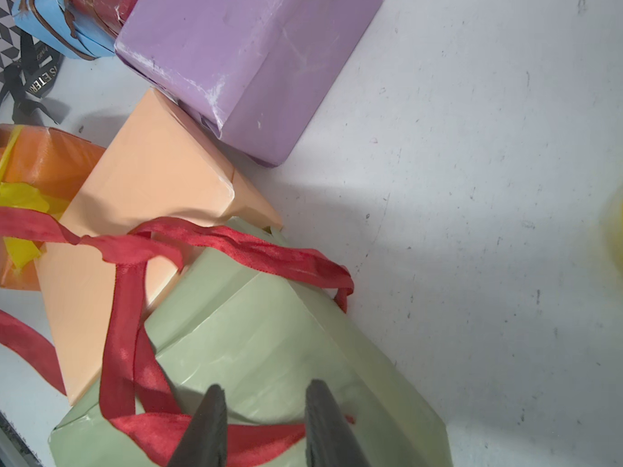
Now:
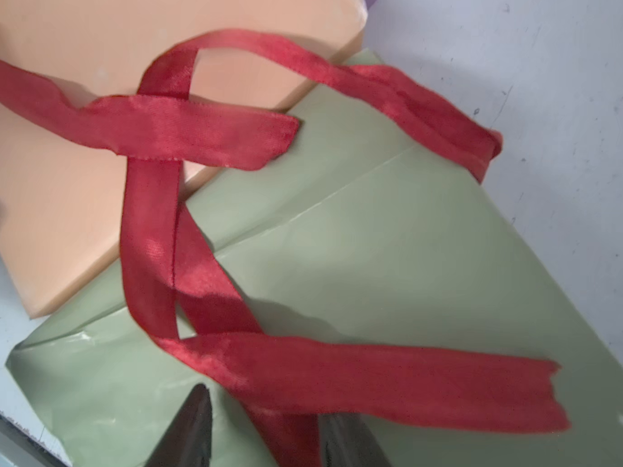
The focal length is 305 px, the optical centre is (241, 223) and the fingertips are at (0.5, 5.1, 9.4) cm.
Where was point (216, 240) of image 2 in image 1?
[158, 346]
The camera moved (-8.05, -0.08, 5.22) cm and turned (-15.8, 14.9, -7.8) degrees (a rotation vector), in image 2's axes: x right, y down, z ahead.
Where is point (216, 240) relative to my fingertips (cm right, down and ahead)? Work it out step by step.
Same point in image 1: (158, 346)
Lens distortion: small
Corrected for the turn = (158, 346) rotated by (15.8, -14.9, 7.8) degrees = (62, 246)
Shift in x = 62 - 216 = -154 px
Pixels from centre = 62 - 241 = -179 px
Depth = (focal length * move right - pixels from centre * move ahead) / shift = (305 * (-8.05) - (-179) * 5.22) / (-154) = (-2455.25 - (-934.38)) / (-154) = -1520.87 / (-154) = 9.9 cm
Right of the camera = (x - centre x) * depth / focal length = (216 - 241) * 9.9 / 305 = -0.8 cm
Down from the camera = (y - centre y) * depth / focal length = (240 - 223) * 9.9 / 305 = 0.6 cm
From the fingertips = (right, down, depth) - fingertips = (-0.8, 0.6, 9.9) - (0.5, 5.1, 9.4) = (-1.3, -4.5, 0.5) cm
Would the fingertips close on that exact spot? no
